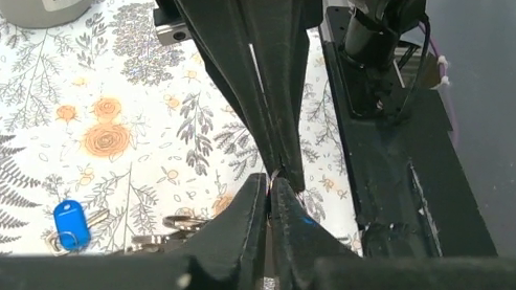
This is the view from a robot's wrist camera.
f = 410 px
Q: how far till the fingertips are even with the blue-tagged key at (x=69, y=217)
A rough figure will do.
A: 0.08 meters.
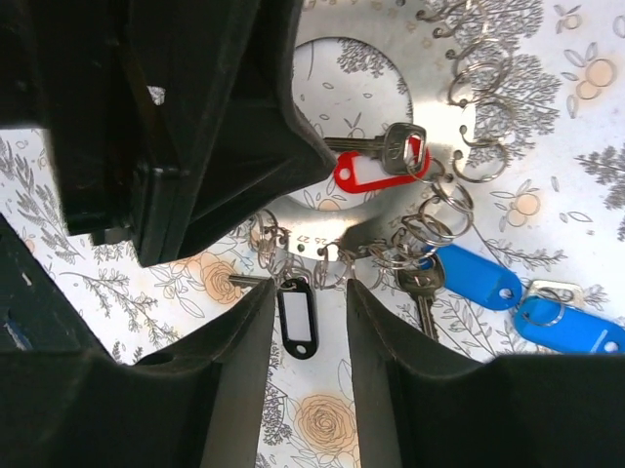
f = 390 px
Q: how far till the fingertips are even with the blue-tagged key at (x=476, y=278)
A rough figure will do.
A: 0.02 meters.
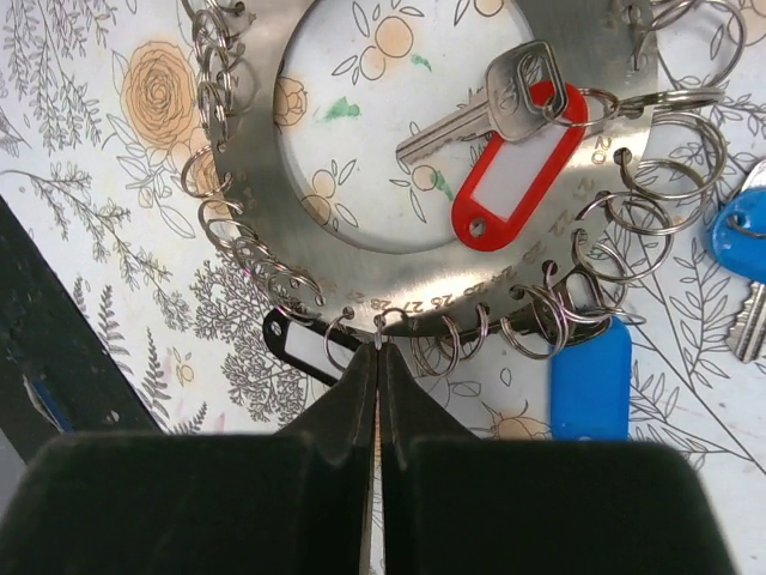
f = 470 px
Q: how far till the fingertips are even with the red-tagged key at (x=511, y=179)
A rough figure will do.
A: 0.03 meters.
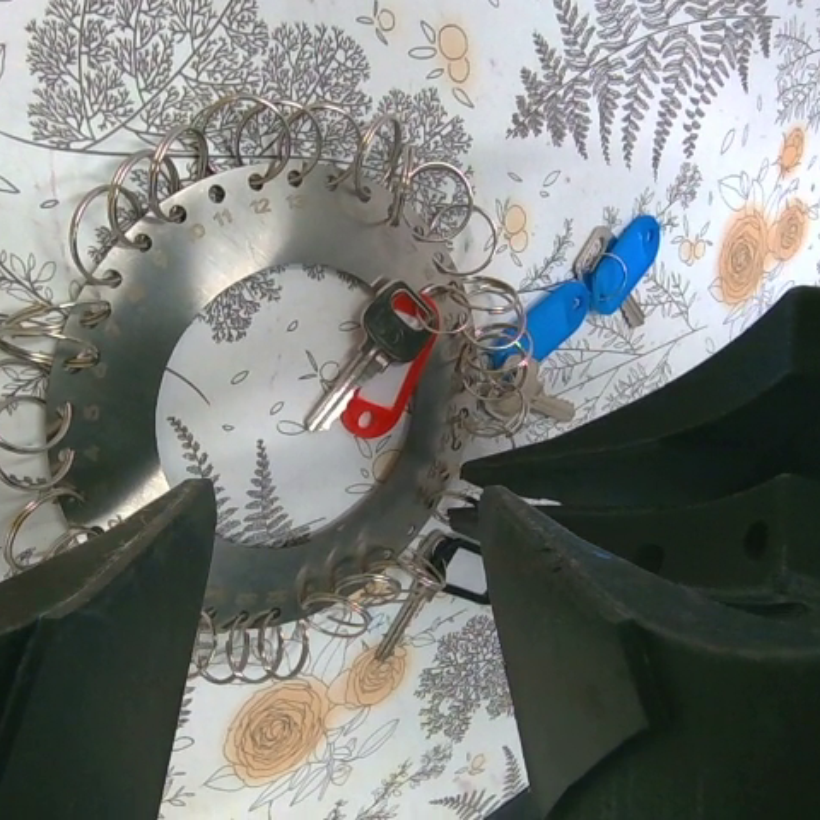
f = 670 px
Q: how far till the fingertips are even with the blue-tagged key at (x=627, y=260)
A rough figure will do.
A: 0.13 meters.
